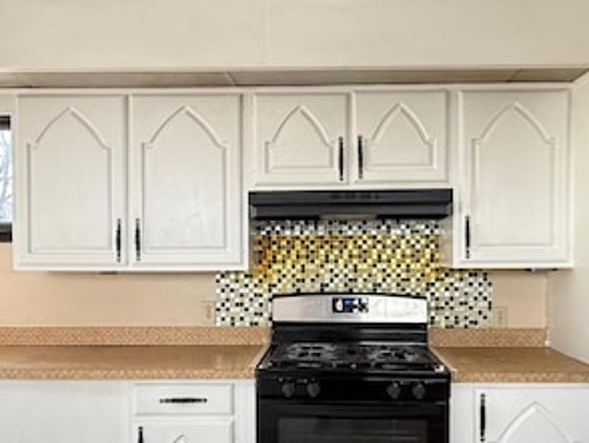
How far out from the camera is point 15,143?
9.38ft

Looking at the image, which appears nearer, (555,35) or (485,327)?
(555,35)

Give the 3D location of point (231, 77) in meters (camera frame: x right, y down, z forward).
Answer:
(-0.25, -0.58, 2.74)

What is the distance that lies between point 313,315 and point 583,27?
1626 mm

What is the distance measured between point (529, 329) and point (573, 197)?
69cm

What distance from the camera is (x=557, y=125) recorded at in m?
2.72

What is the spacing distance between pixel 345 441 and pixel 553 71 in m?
1.67

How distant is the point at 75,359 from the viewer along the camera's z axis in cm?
272

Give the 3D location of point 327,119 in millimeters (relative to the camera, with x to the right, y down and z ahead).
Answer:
(142, -421, 2764)

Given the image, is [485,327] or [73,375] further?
[485,327]

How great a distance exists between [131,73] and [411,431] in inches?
69.9

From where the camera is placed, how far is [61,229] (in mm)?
2854

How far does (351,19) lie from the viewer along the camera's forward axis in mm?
2552

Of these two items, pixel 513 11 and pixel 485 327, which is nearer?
pixel 513 11

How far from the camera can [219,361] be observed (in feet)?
8.70

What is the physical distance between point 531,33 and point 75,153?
1.92m

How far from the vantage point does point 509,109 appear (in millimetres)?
2728

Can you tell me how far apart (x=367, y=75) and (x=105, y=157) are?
45.7 inches

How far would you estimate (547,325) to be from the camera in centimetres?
300

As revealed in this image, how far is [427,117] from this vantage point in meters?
2.74

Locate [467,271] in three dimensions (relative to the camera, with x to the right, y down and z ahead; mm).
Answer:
(818, 240, 3034)
